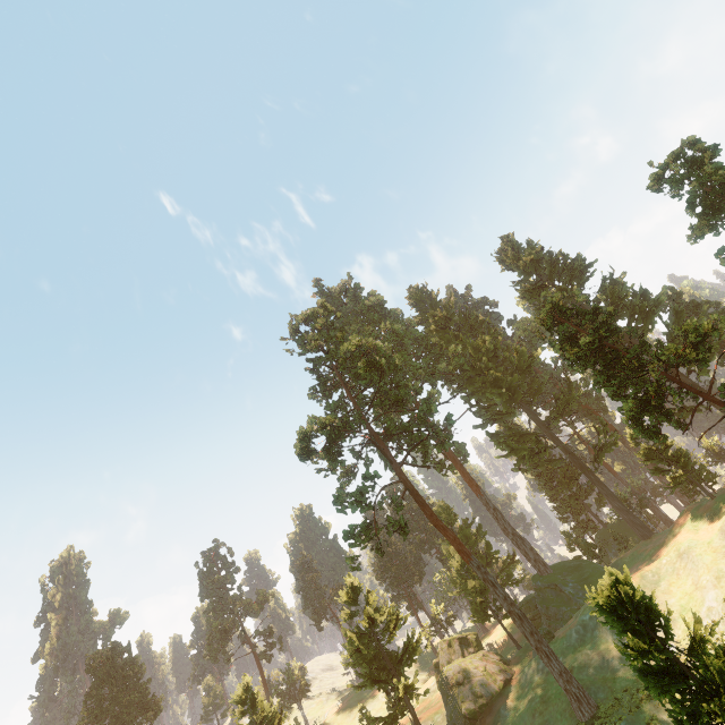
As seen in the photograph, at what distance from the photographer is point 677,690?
11.6 metres

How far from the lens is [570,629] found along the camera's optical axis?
1351 inches

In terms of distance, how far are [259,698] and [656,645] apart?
4512 centimetres

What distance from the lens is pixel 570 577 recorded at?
4153 centimetres

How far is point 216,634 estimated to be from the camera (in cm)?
6438

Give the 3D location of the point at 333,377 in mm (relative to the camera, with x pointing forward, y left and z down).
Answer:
(51031, 4067, 2153)

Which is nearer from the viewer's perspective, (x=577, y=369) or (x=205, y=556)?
(x=577, y=369)

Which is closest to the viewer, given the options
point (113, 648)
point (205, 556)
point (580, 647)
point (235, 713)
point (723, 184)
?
point (723, 184)

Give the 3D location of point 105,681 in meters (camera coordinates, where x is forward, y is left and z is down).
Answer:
(55.72, 39.44, 49.02)

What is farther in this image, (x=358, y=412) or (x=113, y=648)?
(x=113, y=648)

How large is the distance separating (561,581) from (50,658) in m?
107

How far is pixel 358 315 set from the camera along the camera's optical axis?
64938mm

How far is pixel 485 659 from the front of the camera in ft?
124

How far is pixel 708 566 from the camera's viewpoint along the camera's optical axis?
28531mm

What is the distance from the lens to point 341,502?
35688mm

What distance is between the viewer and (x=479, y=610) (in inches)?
1667

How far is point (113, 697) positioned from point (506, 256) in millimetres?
89810

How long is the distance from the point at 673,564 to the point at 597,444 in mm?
14997

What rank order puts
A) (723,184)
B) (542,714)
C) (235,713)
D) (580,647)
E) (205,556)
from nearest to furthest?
(723,184) < (542,714) < (580,647) < (235,713) < (205,556)

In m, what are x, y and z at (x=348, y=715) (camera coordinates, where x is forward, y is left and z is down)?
(57.72, 2.25, 56.19)

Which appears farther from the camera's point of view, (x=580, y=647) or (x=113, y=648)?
(x=113, y=648)

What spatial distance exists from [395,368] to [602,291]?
2804cm

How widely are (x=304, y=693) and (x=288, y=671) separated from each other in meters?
4.30
